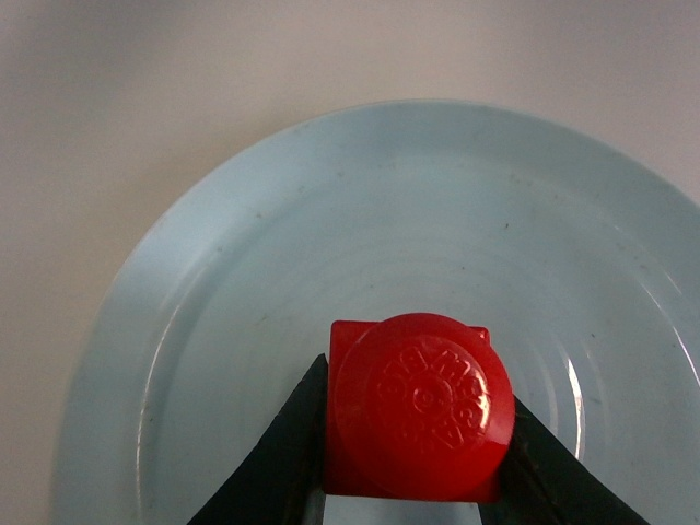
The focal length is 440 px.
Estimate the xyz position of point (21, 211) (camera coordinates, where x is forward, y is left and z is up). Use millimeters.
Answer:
(171, 133, 23)

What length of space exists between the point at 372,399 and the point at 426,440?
0.033 ft

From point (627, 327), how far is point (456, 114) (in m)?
0.09

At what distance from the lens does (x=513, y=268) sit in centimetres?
14.0

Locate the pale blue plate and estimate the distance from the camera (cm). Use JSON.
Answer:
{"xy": [220, 284], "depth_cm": 14.3}

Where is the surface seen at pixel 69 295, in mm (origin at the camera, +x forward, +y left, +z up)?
(151, 101, -9)

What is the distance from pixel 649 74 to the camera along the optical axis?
0.567 feet

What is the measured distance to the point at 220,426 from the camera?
0.414 feet

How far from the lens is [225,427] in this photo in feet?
0.41

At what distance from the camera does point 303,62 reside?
0.19m

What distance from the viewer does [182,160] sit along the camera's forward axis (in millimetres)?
172

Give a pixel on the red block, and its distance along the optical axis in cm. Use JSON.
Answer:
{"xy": [421, 410], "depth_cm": 6.7}

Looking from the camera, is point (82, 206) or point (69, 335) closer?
point (69, 335)

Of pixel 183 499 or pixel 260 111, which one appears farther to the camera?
pixel 260 111

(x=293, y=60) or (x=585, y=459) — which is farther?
(x=293, y=60)

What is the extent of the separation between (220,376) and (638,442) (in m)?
0.12

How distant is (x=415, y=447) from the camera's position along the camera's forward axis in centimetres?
6.5

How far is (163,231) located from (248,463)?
9.0 cm

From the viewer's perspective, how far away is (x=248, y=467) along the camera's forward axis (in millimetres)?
67
